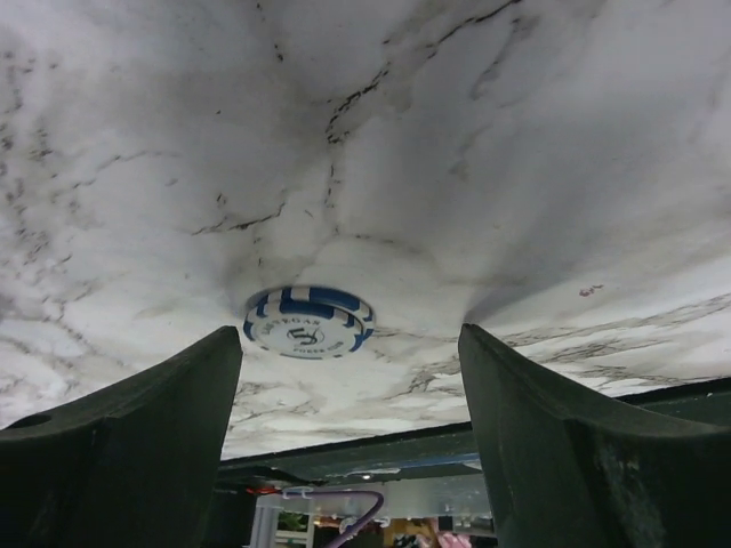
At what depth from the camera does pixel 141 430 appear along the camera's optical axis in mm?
82

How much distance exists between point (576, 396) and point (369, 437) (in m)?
0.269

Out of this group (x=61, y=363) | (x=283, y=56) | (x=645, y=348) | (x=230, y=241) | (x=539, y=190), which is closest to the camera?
(x=283, y=56)

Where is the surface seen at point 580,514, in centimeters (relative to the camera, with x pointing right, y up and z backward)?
(3.2, -3.6, -6.7)

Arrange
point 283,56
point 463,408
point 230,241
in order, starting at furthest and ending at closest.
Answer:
point 463,408 → point 230,241 → point 283,56

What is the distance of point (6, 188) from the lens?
0.102 metres

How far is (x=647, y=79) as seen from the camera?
0.239 feet

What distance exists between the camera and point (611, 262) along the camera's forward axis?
4.63 inches

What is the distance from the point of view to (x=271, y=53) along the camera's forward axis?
7.2 centimetres

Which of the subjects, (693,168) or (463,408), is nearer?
(693,168)

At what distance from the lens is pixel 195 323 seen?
0.160 metres

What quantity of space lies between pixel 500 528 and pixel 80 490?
3.53 inches

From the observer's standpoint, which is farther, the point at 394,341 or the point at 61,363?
the point at 61,363

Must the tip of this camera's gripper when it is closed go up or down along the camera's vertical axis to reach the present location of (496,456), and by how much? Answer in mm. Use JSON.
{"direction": "down", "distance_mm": 25}

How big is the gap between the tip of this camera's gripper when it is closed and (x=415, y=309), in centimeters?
2.3

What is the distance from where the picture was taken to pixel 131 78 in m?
0.076

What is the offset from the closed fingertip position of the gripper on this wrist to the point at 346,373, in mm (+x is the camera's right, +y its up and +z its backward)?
(-4, -24, -50)

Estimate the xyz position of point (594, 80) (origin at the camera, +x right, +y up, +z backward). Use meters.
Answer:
(0.037, 0.032, -0.073)

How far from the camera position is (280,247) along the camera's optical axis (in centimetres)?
11.8

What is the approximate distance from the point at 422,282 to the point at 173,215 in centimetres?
6.9

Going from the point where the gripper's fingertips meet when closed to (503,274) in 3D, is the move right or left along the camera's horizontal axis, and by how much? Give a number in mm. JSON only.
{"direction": "right", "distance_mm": 43}

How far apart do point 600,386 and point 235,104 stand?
194 millimetres

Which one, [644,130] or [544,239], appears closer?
[644,130]

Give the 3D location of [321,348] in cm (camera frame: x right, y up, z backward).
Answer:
(-1.7, -2.6, -16.0)

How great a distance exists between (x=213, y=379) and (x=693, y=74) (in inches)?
4.80

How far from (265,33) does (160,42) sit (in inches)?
0.68

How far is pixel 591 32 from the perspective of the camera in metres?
0.067
